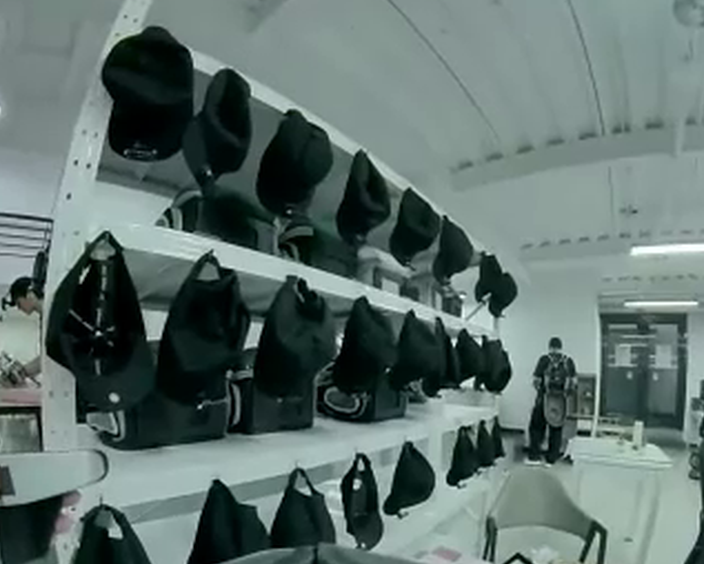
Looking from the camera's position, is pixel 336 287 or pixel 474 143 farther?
pixel 474 143

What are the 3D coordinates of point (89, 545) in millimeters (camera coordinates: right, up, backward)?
(-376, -348, -289)

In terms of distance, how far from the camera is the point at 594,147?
7.202ft

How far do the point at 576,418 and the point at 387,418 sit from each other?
14.153 ft

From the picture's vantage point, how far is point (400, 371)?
97.4 centimetres

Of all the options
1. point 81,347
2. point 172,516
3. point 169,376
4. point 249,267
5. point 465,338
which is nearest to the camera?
point 81,347

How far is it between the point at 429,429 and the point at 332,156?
93.2 cm

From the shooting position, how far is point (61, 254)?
1.324 ft

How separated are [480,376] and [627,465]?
112.7cm

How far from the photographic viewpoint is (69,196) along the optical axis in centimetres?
43.0

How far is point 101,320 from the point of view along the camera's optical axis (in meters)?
0.404

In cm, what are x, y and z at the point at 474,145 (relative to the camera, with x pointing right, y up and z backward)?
(91.0, 105.4, -254.6)

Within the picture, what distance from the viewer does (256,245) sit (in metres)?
0.871

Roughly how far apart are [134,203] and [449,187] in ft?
8.141

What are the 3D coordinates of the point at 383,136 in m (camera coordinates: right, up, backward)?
(0.232, 1.070, -2.514)

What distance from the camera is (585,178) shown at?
2644 millimetres

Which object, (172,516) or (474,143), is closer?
(172,516)

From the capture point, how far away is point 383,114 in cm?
227.9

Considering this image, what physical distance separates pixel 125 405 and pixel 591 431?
531.9 centimetres

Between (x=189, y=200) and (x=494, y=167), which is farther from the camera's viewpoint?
(x=494, y=167)

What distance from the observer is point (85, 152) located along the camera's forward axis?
0.459 meters

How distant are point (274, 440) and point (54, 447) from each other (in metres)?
0.513

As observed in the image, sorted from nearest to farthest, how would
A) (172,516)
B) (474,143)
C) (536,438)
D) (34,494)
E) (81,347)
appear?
1. (34,494)
2. (81,347)
3. (172,516)
4. (474,143)
5. (536,438)
